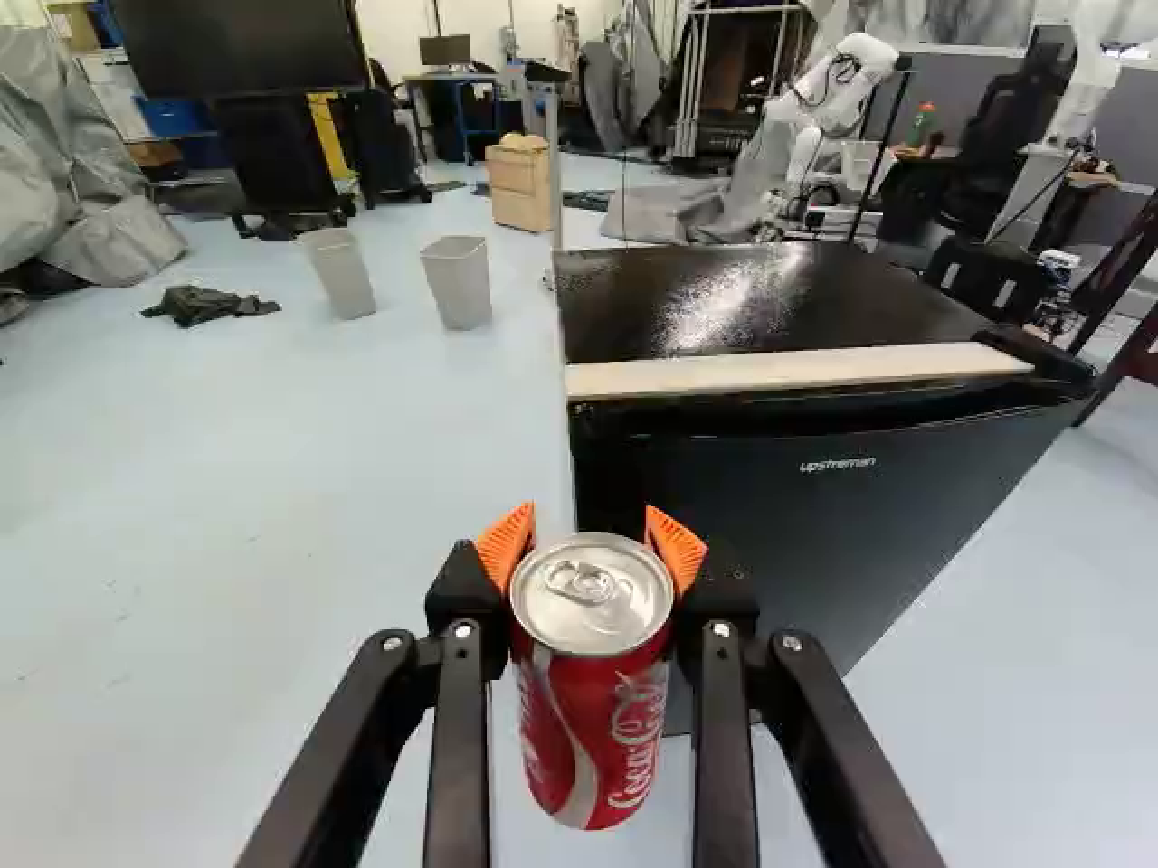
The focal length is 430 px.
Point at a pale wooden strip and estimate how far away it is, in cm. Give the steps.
Location: (806, 369)
Edges: (567, 382), (1017, 358)
Span in pixels = sqrt((1017 - 567)^2 + (382 - 358)^2) = 451 px
Actual span: about 42.6 cm
Distance from the camera = focal length * actual span / span in pixels = 430 * 42.6 / 451 = 40.6 cm
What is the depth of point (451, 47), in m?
5.00
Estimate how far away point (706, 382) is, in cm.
38.0
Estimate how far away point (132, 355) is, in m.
2.06
